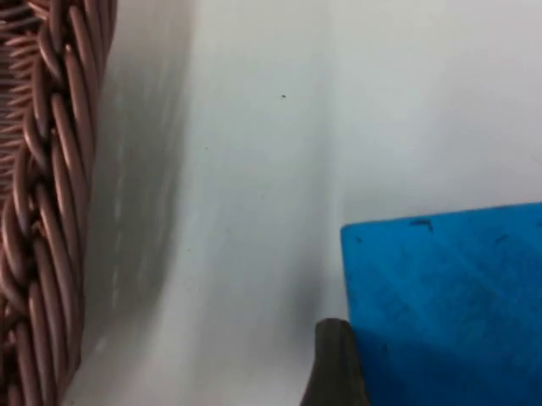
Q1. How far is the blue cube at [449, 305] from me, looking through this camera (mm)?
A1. 106 mm

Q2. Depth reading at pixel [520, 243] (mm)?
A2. 107 mm

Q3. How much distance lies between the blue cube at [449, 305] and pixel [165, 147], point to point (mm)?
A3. 117 mm

